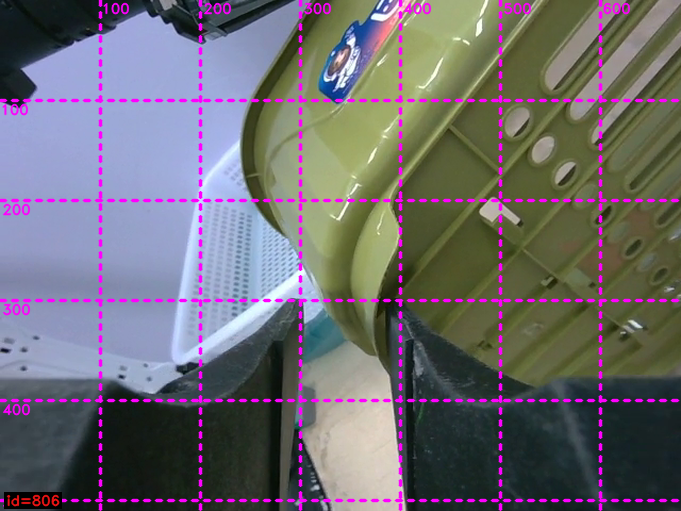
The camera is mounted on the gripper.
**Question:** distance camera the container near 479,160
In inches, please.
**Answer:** 5.0

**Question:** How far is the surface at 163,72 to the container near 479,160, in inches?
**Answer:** 24.0

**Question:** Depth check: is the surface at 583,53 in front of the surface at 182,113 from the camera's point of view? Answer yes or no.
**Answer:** yes

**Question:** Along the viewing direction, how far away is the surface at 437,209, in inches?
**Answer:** 5.2

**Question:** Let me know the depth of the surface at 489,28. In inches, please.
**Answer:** 4.3

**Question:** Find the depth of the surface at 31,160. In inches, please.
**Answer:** 23.0

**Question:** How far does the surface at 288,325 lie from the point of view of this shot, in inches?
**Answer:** 4.5

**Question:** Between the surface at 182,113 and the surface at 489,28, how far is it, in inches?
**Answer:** 24.4

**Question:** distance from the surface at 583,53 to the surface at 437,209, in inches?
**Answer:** 2.4

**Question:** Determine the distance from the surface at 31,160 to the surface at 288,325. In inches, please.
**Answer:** 25.9

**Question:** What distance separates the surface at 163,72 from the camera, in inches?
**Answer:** 23.5

